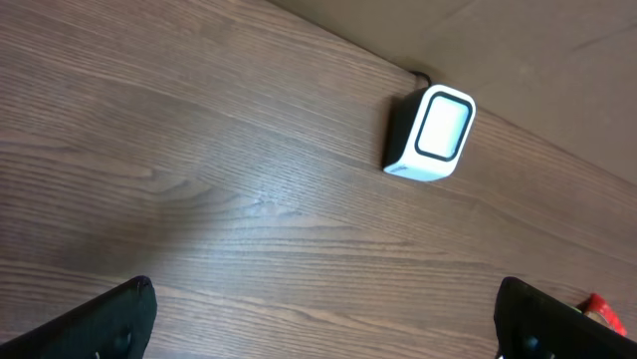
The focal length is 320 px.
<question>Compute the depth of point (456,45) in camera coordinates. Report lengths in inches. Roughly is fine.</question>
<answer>About 17 inches.</answer>
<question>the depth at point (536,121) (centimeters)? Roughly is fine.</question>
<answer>About 56 centimeters.</answer>
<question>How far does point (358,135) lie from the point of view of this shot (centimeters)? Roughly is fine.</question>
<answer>About 47 centimeters.</answer>
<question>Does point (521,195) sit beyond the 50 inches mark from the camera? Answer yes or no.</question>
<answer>No.</answer>
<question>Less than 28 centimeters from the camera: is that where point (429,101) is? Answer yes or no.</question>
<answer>No.</answer>
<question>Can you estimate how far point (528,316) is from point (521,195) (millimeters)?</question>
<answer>About 608 millimeters.</answer>
